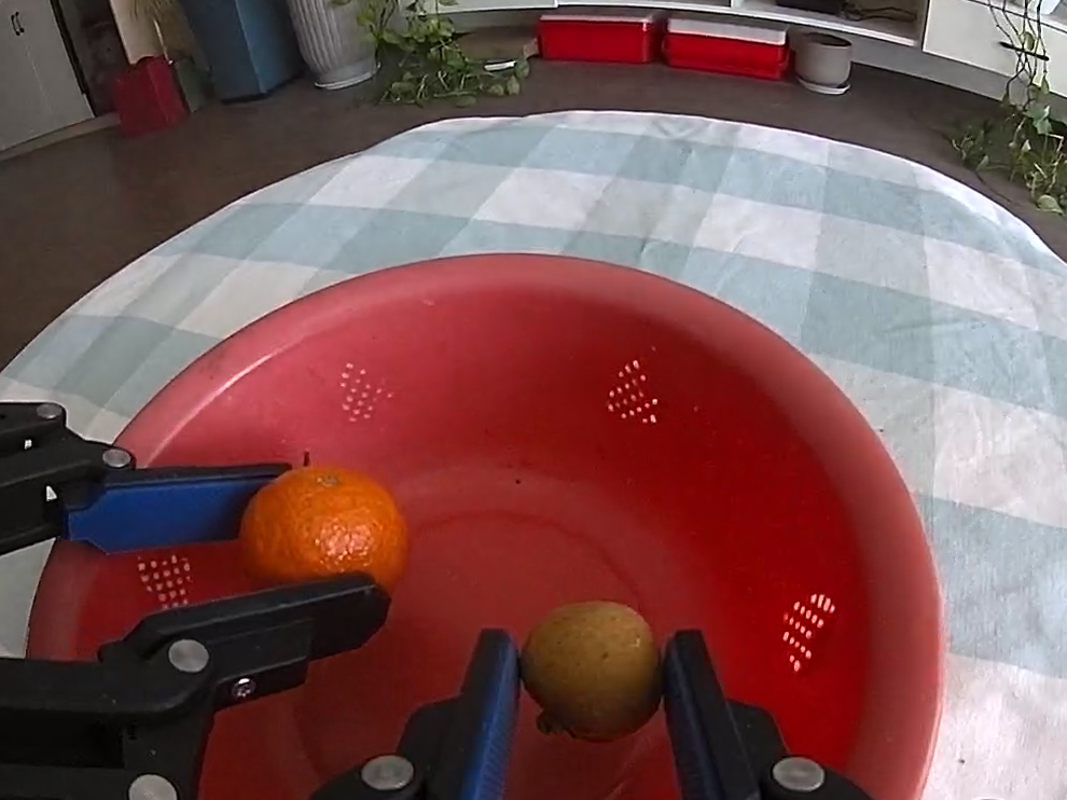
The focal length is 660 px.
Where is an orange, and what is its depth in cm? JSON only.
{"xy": [313, 520], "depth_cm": 13.0}
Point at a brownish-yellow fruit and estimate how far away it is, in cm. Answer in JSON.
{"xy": [587, 661], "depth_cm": 11.2}
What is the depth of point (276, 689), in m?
0.107
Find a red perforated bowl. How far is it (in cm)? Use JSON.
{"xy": [570, 428], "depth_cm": 19.0}
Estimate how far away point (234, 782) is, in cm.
13.1
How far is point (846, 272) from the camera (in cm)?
25.7
